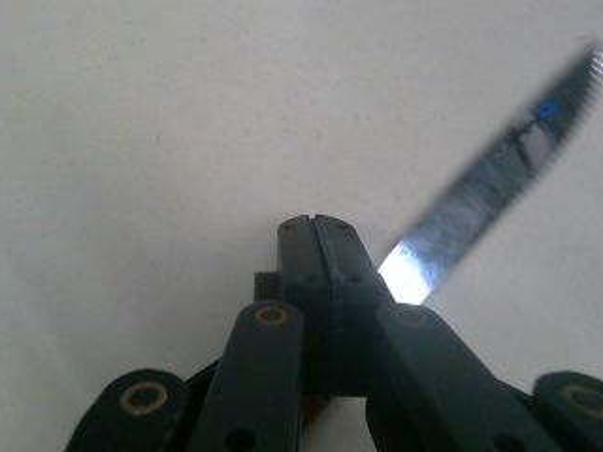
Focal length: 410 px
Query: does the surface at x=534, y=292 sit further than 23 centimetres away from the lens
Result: no
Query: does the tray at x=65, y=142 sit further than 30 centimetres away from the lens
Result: no
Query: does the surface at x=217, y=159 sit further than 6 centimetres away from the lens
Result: yes
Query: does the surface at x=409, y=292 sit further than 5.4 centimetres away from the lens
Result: yes
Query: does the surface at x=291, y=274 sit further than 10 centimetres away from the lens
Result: no
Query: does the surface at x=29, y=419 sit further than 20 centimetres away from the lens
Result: no
